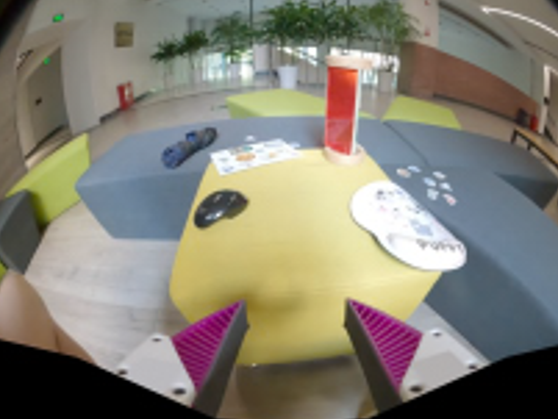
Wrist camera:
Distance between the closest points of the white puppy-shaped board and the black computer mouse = 18.0 cm
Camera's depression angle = 38°
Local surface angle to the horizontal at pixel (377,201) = 3°
